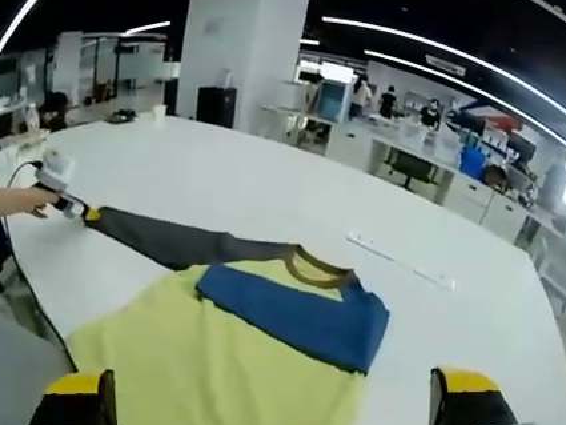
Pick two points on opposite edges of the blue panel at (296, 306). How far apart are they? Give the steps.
Real span ≈ 30.7 cm
Edges: (205, 273), (382, 338)
Apparent span = √((382 - 205)² + (338 - 273)²) = 189 px
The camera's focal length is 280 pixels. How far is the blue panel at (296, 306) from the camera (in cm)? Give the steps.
Depth = focal length × real span / apparent span = 280 × 30.7 / 189 = 45.5 cm
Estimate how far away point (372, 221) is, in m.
0.763
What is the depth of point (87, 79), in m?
4.326
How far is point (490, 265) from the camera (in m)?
0.691
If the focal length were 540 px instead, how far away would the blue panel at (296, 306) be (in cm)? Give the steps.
Depth = focal length × real span / apparent span = 540 × 30.7 / 189 = 87.7 cm
